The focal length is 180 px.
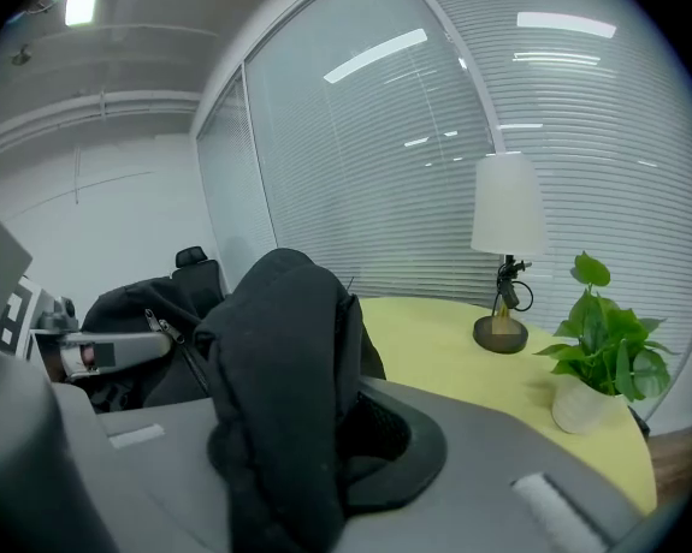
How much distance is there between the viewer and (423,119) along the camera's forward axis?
471mm

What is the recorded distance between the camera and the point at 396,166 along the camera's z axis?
57.7cm

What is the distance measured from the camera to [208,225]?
162.7cm

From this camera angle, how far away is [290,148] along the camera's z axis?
778 millimetres

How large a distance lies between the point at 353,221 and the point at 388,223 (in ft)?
0.497

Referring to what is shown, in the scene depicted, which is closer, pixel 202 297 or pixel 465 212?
pixel 465 212

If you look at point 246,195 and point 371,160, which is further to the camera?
point 246,195

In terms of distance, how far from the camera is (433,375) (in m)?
0.323

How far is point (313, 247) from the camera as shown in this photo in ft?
2.964

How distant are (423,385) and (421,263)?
1.443 feet

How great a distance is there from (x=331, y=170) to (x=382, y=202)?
27.0 cm

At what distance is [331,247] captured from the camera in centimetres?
84.4

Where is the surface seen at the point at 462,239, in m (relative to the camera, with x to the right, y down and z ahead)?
(0.382, -0.120, 0.541)

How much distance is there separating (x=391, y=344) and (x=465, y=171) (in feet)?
1.833

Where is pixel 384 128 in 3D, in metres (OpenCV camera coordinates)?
(0.145, -0.529, 0.544)

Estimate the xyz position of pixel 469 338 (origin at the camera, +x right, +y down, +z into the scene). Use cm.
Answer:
(31.0, 15.2, 39.7)

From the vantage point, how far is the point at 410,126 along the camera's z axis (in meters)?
0.500

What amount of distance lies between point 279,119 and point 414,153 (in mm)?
739

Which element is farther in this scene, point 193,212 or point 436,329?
point 193,212

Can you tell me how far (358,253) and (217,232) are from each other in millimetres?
1604

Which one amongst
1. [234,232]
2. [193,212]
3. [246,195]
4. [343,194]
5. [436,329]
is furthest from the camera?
[193,212]

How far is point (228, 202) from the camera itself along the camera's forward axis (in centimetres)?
126.9

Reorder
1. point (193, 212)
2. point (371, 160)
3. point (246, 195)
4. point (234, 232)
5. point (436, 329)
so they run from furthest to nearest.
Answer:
point (193, 212), point (234, 232), point (246, 195), point (371, 160), point (436, 329)
